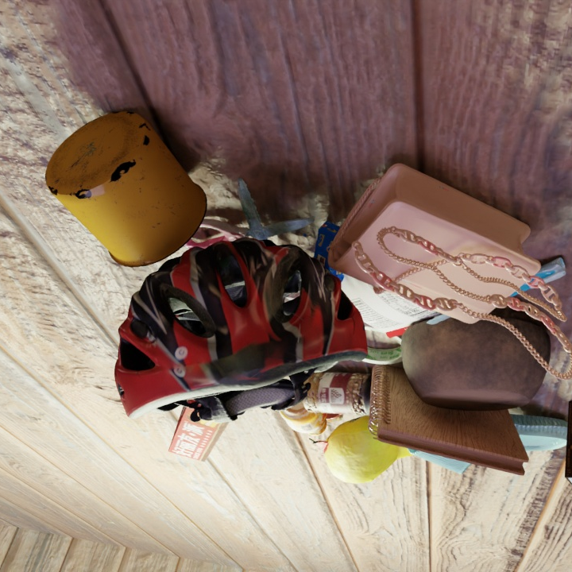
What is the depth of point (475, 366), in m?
0.75
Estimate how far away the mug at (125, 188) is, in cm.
62.8
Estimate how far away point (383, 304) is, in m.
0.73
